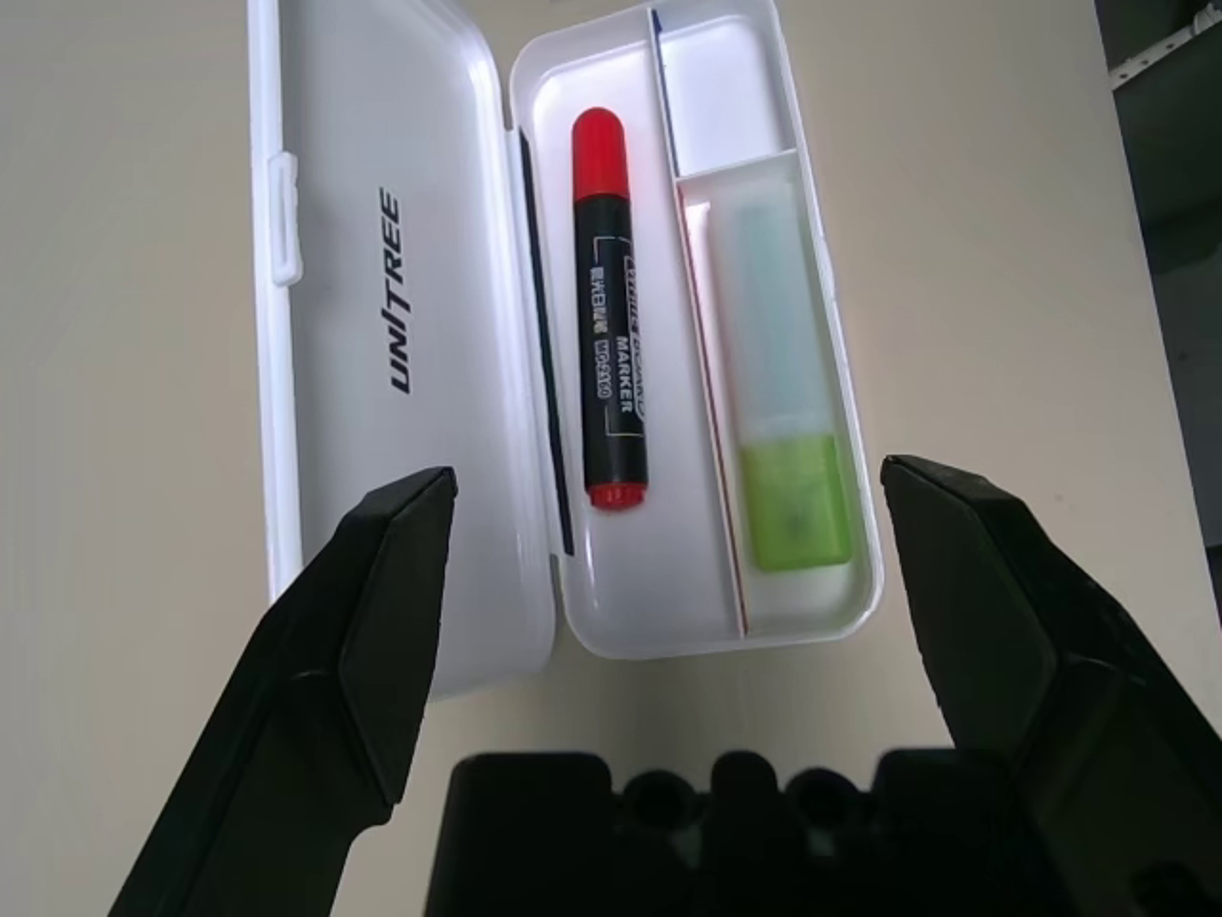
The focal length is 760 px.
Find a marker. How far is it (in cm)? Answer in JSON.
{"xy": [608, 325], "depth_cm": 21.7}
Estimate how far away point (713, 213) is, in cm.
22.8
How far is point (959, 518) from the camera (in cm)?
9.5
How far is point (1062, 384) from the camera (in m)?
0.199
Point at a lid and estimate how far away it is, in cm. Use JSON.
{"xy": [405, 373], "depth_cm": 18.5}
